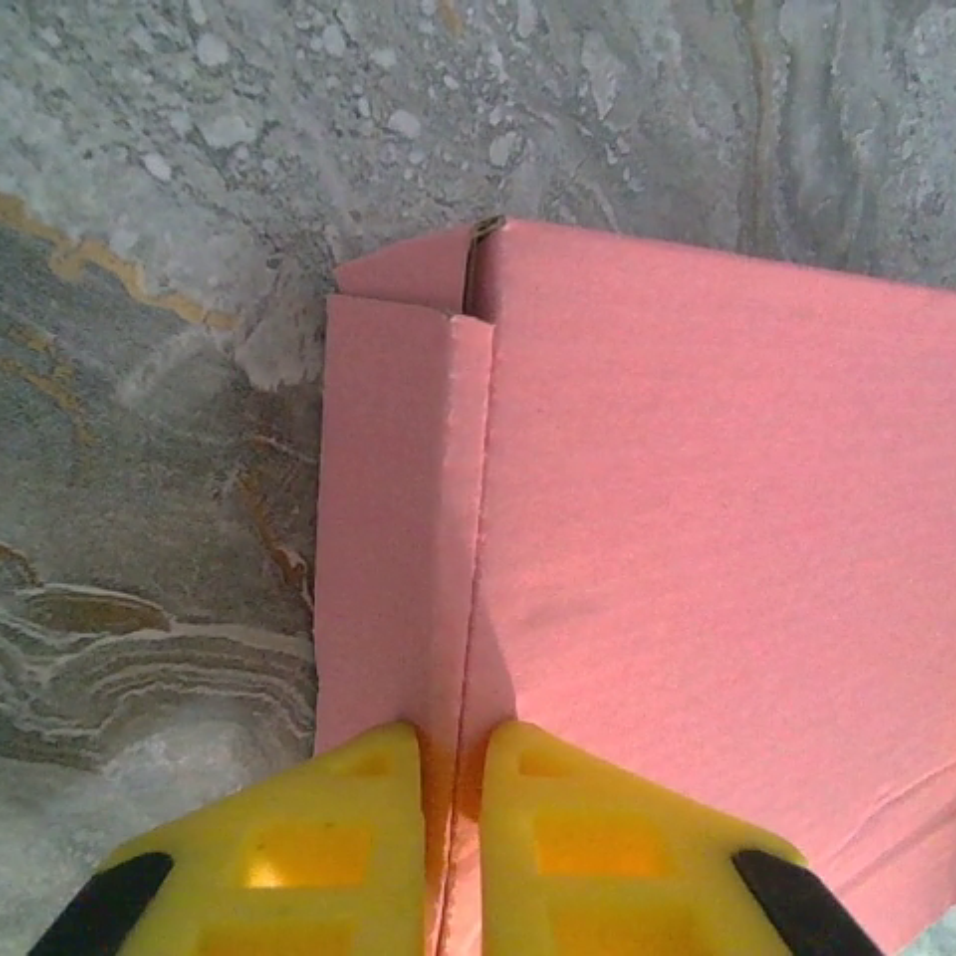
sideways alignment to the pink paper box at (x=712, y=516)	Right: 37 millimetres.
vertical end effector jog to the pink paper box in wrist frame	Up: 19 millimetres.
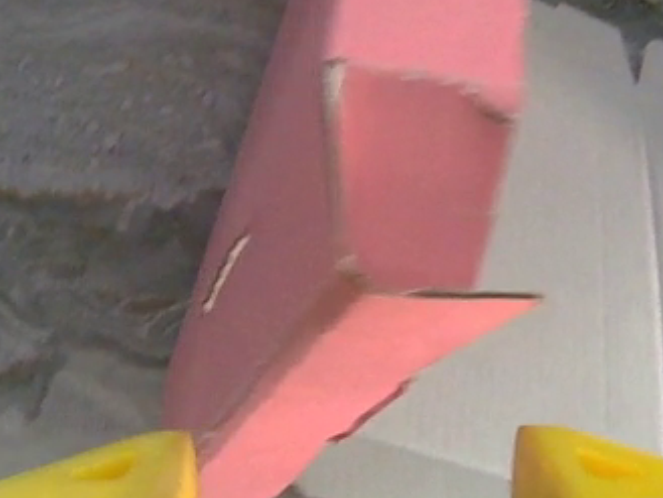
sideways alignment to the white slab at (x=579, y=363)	Right: 75 millimetres.
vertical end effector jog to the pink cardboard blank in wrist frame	Up: 22 millimetres.
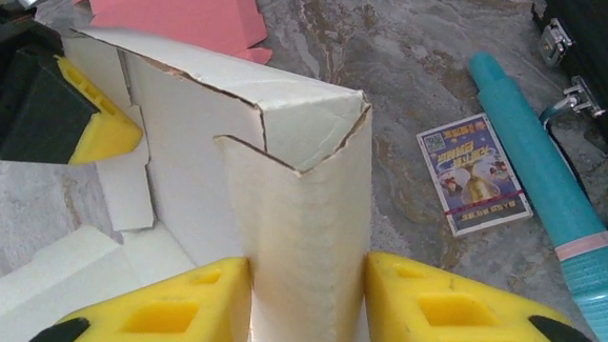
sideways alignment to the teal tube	Right: 189 millimetres.
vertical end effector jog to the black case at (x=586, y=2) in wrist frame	Up: 21 millimetres.
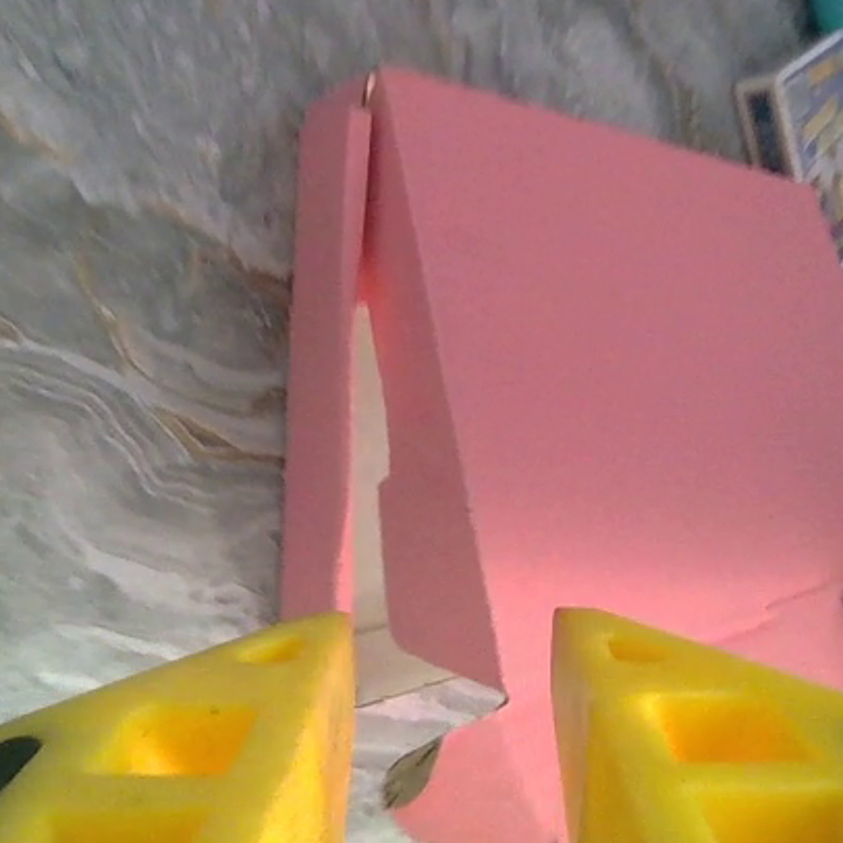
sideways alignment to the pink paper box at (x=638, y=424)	Right: 44 millimetres.
